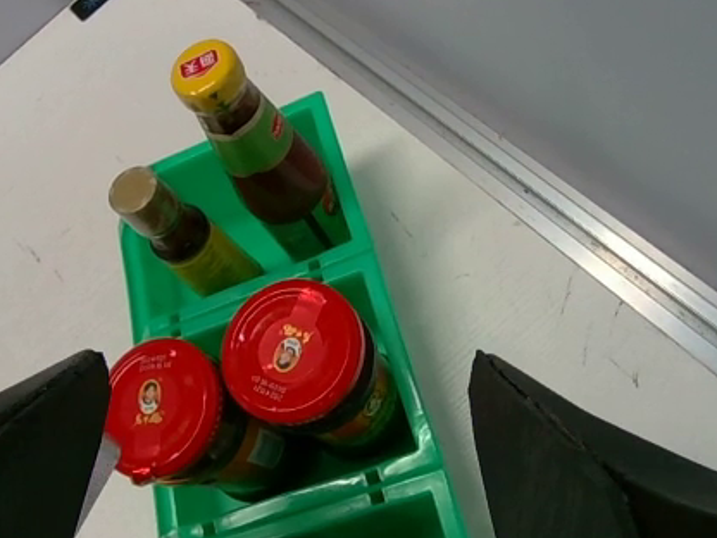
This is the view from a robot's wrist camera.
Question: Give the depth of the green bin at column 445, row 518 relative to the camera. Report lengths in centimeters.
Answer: approx. 30.4 centimeters

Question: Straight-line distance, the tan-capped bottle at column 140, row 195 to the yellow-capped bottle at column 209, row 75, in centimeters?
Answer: approx. 7.4 centimeters

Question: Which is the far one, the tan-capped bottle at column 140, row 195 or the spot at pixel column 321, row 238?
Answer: the spot at pixel column 321, row 238

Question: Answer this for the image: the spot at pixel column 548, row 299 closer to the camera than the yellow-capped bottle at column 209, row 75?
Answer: nope

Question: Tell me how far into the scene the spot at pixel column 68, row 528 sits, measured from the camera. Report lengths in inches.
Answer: approx. 4.8 inches

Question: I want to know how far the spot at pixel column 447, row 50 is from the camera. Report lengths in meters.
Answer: approx. 0.495 meters

